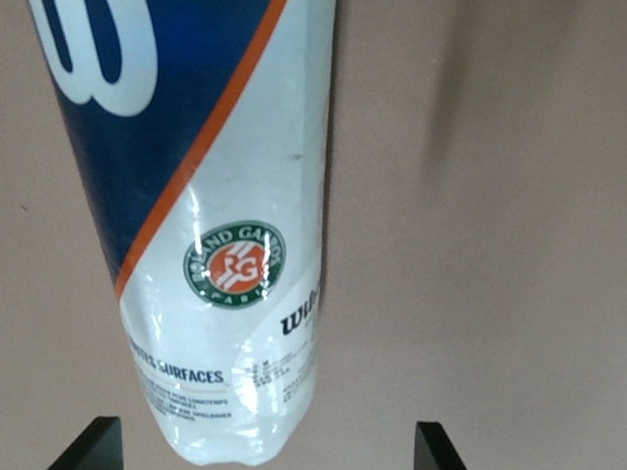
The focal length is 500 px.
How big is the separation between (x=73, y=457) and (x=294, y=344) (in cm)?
7.4

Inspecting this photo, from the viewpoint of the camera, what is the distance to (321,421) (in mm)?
304

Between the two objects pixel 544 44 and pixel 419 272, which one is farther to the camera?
pixel 419 272

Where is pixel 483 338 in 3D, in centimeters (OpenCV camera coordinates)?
(9.0, 5.5, 26.2)

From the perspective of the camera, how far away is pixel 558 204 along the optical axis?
21.3 centimetres

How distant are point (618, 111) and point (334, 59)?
0.11m

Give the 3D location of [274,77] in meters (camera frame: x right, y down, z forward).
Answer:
(-0.008, -0.033, 0.107)

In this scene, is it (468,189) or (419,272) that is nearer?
(468,189)

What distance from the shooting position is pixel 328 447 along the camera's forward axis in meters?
0.32

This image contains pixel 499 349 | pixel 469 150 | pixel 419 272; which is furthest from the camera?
pixel 499 349

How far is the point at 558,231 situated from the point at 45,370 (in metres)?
0.27

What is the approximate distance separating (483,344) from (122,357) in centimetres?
19.4

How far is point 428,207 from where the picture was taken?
21.2 centimetres

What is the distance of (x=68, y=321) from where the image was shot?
24.5 cm

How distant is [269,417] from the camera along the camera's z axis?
0.18m

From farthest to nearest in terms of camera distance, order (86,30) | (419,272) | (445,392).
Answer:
(445,392), (419,272), (86,30)

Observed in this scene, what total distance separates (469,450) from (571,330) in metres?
0.12

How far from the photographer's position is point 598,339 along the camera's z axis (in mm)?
266

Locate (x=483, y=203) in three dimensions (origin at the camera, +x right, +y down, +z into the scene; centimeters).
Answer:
(7.1, -1.3, 21.1)

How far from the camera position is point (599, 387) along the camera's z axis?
11.47 inches

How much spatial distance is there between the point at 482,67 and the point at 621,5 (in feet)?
0.15

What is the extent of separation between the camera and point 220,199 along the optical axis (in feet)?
0.39

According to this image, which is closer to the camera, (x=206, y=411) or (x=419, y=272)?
(x=206, y=411)
